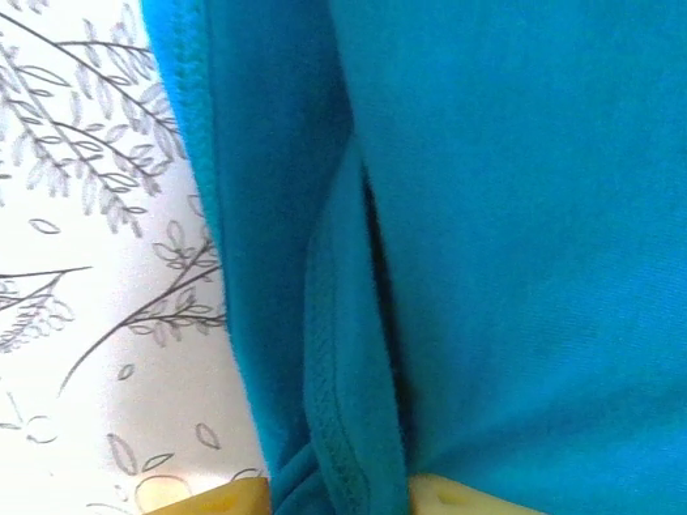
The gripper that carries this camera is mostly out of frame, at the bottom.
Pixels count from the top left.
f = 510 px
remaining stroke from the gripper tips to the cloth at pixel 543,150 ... 3 cm
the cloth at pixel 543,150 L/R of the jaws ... right
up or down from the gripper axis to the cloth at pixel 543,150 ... up
